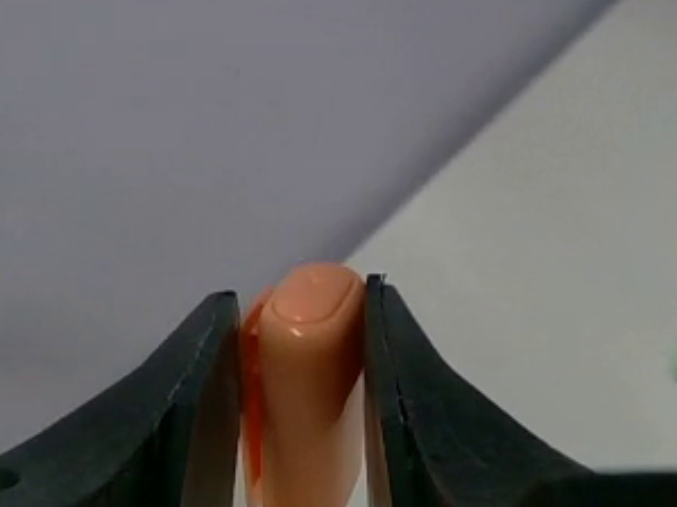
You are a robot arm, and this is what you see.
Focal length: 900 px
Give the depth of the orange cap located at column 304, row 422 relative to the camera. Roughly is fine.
~14 centimetres
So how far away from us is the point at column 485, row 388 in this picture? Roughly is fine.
~56 centimetres
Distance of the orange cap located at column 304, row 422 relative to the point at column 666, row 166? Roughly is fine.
~49 centimetres
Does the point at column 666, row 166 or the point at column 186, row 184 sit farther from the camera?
The point at column 186, row 184
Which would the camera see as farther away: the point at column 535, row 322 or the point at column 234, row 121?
The point at column 234, row 121
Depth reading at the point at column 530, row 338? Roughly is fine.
~56 centimetres
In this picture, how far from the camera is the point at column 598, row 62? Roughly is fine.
~68 centimetres
